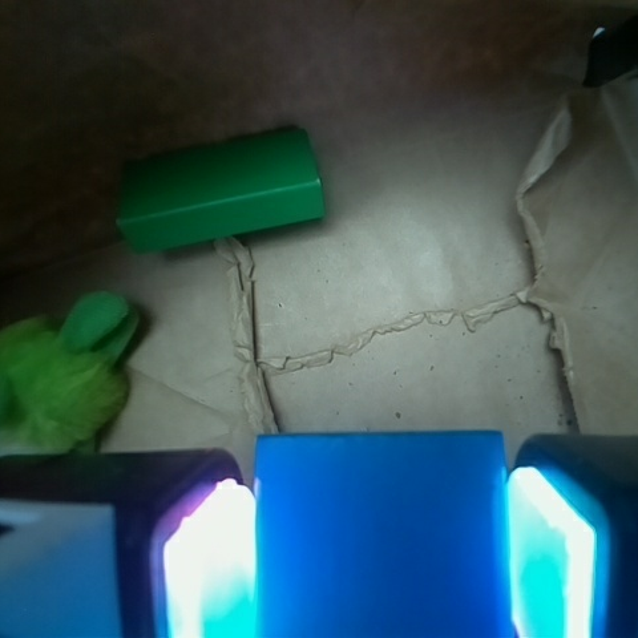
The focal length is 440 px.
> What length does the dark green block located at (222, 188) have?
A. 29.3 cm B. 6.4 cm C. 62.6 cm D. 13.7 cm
B.
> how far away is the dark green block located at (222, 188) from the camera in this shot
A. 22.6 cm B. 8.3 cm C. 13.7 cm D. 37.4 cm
C.
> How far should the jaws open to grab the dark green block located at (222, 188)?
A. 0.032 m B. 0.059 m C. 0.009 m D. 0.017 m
A.
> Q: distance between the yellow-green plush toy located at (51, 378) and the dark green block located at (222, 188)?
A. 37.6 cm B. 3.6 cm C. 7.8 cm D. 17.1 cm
C.
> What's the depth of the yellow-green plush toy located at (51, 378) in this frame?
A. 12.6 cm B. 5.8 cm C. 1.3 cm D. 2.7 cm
A.
